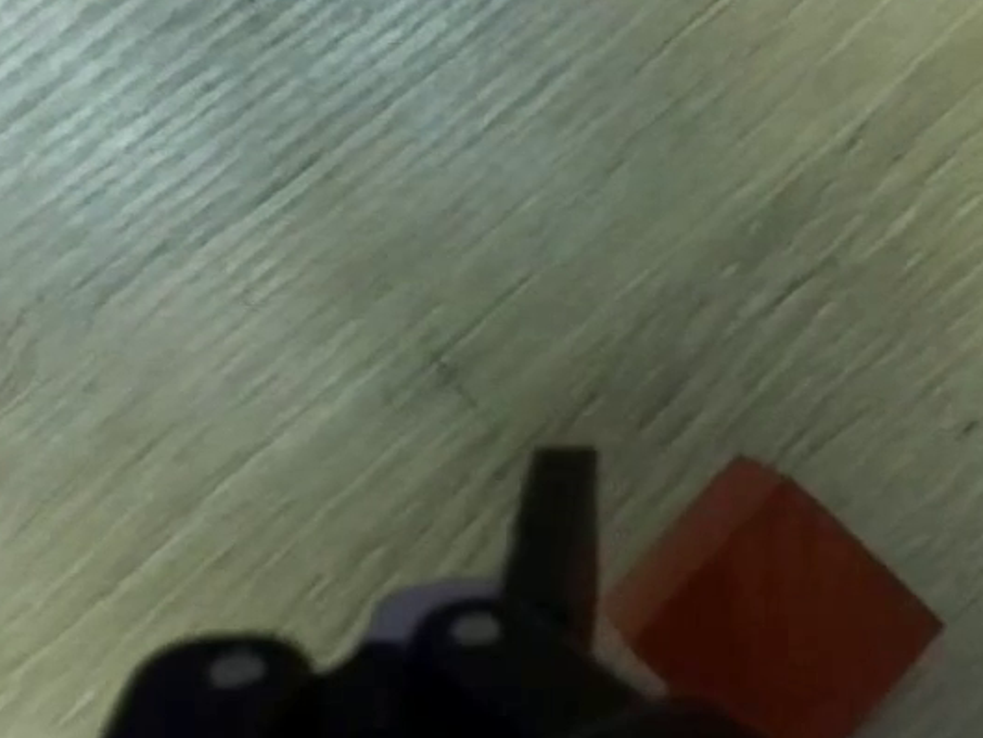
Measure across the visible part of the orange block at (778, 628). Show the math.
Actual span ≈ 4.8 cm
Endpoints: (670, 529), (871, 713)
Apparent span = √((871 − 670)² + (713 − 529)²) = 273 px
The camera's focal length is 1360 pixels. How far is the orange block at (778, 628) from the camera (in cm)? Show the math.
Distance from the camera = focal length × actual span / apparent span = 1360 × 4.8 / 273 = 23.9 cm
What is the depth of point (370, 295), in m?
0.251
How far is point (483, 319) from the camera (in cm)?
25.4
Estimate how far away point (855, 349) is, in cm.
26.6
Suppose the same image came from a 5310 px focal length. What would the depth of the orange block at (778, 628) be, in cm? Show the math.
Distance from the camera = focal length × actual span / apparent span = 5310 × 4.8 / 273 = 93.4 cm
